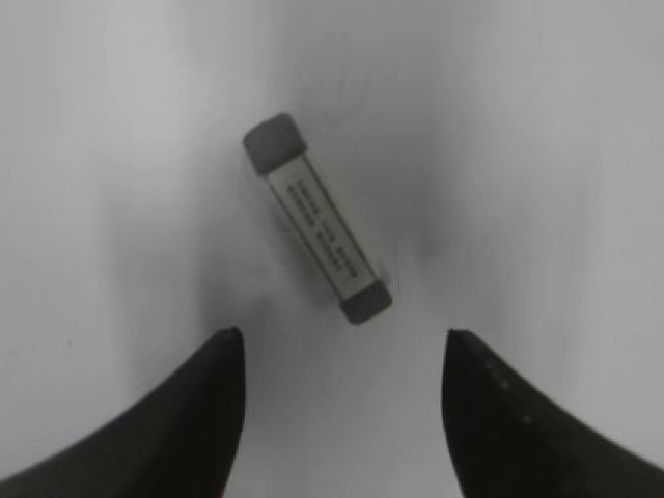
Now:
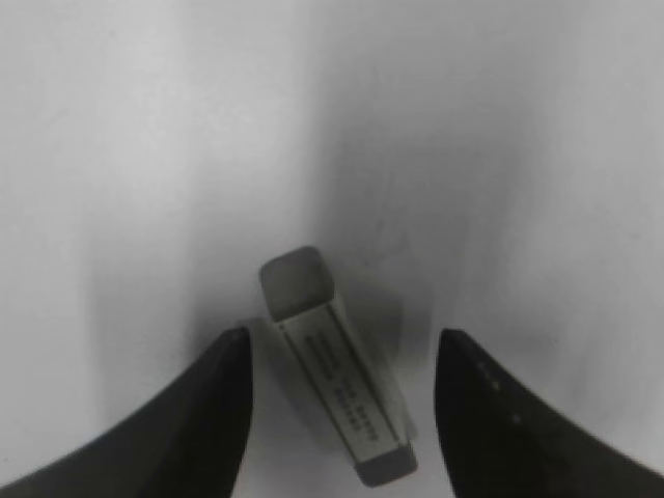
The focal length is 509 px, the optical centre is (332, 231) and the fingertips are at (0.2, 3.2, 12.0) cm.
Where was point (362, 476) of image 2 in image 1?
[347, 315]
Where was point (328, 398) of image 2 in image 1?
[312, 243]
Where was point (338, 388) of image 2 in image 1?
[320, 232]
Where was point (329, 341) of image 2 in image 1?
[308, 189]
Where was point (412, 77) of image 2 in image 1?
out of view
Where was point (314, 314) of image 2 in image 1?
[293, 166]
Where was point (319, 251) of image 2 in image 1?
[291, 116]
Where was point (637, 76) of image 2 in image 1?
out of view
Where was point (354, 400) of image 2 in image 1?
[334, 242]
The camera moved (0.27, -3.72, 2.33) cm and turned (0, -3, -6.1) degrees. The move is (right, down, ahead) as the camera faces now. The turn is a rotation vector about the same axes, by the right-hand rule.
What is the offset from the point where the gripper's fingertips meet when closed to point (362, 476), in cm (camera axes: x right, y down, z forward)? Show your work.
In image 1: (347, 315)
Lens distortion: small
Without the rotation = (347, 315) rotated by (0, 3, 6.1) degrees = (365, 318)
Disparity in y = 318 - 476 = -158 px
Pixels from centre = 318 - 231 = 87 px
Depth = (focal length · move down - pixels from centre · move ahead) / disparity = (509 · (-3.72) - 87 · 2.33) / (-158) = (-1893.48 - 202.71) / (-158) = -2096.19 / (-158) = 13.3 cm
Right of the camera = (x - centre x) · depth / focal length = (362 - 332) · 13.3 / 509 = 0.8 cm
Down from the camera = (y - centre y) · depth / focal length = (476 - 231) · 13.3 / 509 = 6.4 cm
From the fingertips = (right, down, depth) - fingertips = (0.8, 6.4, 13.3) - (0.2, 3.2, 12.0) = (0.6, 3.2, 1.3) cm
Between the fingers? no
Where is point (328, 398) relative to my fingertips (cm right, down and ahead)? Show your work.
In image 1: (312, 243)
Lens distortion: small
Without the rotation = (312, 243) rotated by (0, 3, 6.1) degrees = (337, 242)
Disparity in y = 242 - 398 = -156 px
Pixels from centre = 242 - 231 = 11 px
Depth = (focal length · move down - pixels from centre · move ahead) / disparity = (509 · (-3.72) - 11 · 2.33) / (-156) = (-1893.48 - 25.63) / (-156) = -1919.11 / (-156) = 12.3 cm
Right of the camera = (x - centre x) · depth / focal length = (328 - 332) · 12.3 / 509 = -0.1 cm
Down from the camera = (y - centre y) · depth / focal length = (398 - 231) · 12.3 / 509 = 4.0 cm
From the fingertips = (right, down, depth) - fingertips = (-0.1, 4.0, 12.3) - (0.2, 3.2, 12.0) = (-0.3, 0.8, 0.3) cm
Between the fingers? yes
